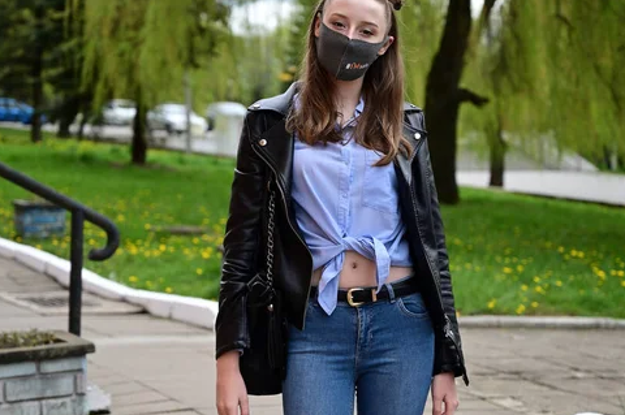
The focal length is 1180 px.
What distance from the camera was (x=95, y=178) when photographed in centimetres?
2220

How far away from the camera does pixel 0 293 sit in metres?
10.3

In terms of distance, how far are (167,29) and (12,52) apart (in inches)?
515

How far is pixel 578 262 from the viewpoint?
1341 cm

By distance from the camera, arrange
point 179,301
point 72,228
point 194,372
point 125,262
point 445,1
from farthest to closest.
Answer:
point 445,1, point 125,262, point 179,301, point 194,372, point 72,228

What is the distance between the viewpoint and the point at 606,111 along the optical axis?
15.7 meters

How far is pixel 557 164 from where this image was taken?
1963 centimetres

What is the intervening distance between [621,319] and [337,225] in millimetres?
7913

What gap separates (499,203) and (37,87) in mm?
12624

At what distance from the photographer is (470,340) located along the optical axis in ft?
29.8

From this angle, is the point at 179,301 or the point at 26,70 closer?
the point at 179,301

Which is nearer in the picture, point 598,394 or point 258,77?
point 598,394

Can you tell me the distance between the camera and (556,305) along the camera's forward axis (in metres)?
10.5

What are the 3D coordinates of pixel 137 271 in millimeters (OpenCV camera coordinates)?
(-1723, 628, 11621)

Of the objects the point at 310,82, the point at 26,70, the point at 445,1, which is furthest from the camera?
the point at 26,70

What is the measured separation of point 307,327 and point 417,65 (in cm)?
1695

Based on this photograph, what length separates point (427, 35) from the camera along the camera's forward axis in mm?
20858

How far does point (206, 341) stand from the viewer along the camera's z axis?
849 centimetres

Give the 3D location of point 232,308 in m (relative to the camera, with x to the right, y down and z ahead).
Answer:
(-0.20, 0.25, 2.89)

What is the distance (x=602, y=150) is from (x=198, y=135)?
3791 centimetres

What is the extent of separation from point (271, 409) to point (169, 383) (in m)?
0.82

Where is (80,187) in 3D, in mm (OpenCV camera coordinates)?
(-4009, -337, 20399)

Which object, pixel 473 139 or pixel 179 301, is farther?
pixel 473 139
